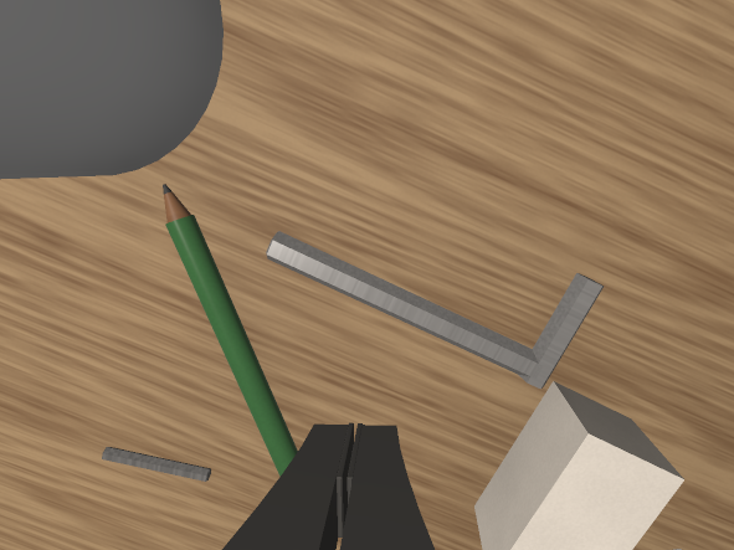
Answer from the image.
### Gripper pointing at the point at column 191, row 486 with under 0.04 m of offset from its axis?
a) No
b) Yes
a

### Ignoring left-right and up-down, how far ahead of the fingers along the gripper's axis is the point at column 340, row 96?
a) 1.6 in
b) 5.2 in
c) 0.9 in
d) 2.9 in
a

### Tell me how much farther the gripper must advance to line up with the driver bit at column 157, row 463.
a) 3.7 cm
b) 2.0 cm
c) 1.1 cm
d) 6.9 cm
a

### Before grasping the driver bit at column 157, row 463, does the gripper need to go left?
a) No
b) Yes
b

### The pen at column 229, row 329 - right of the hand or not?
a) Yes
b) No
b

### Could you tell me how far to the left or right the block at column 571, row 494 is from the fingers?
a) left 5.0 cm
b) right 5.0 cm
b

